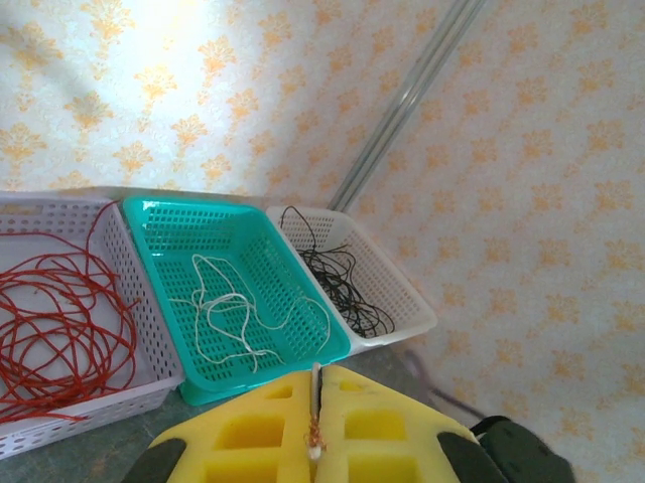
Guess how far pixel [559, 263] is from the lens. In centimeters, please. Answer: ~65.7 cm.
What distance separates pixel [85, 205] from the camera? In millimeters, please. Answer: ~594 mm.
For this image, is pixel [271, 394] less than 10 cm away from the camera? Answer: Yes.
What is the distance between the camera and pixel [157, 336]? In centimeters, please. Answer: ~49.9 cm.
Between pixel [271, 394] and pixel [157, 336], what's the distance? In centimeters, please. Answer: ~47.2 cm.
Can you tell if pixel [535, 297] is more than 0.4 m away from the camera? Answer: Yes.
